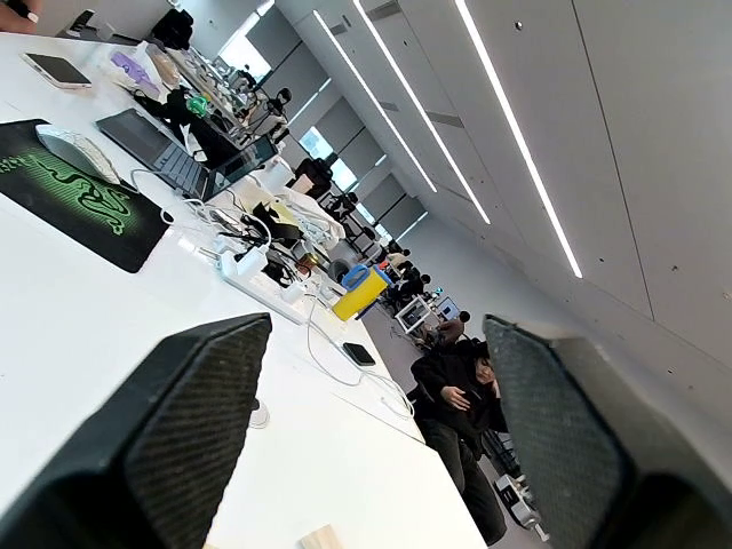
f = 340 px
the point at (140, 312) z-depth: 43.0cm.
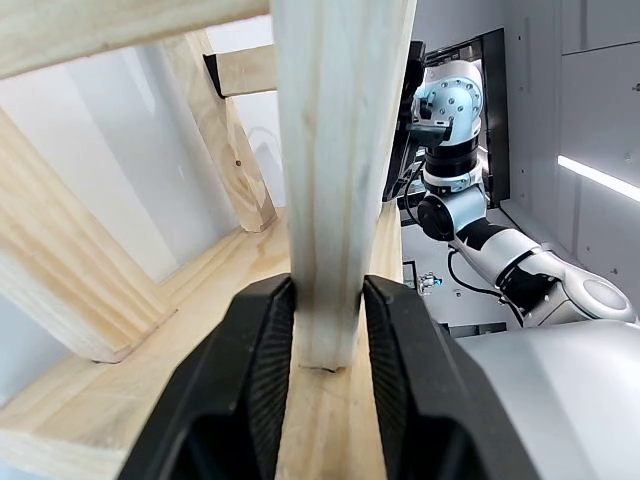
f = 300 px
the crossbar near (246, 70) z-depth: 22.2cm.
